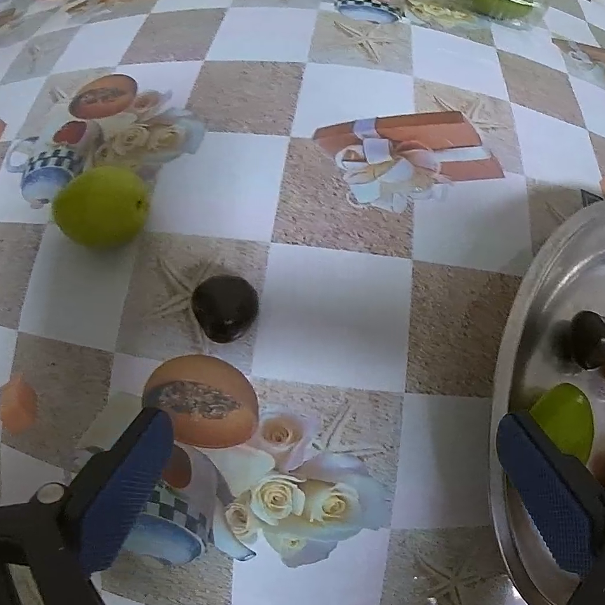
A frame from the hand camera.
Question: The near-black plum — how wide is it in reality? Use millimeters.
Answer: around 27 mm

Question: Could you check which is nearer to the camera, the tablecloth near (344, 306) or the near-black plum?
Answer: the near-black plum

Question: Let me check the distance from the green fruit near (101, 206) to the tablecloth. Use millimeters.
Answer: around 116 mm

